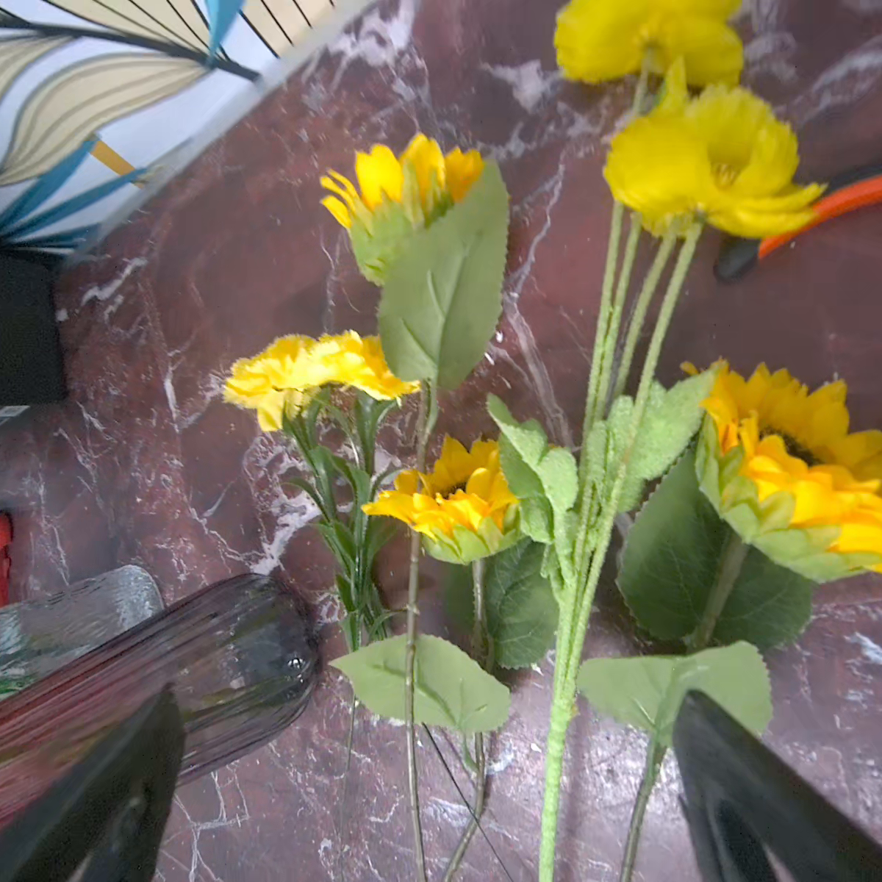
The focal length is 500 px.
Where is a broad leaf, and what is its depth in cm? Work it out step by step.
Location: (635, 690)
Edges: (593, 706), (769, 685)
Apparent size = √((769 - 593)² + (706 - 685)²) = 177 px
Actual size ≈ 6.9 cm
Depth = focal length × actual size / apparent size = 500 × 6.9 / 177 = 19.5 cm
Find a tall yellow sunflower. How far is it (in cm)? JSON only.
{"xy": [801, 482], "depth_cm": 14.2}
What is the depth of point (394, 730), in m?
0.311
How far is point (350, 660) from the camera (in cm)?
22.9
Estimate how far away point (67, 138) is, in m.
0.403
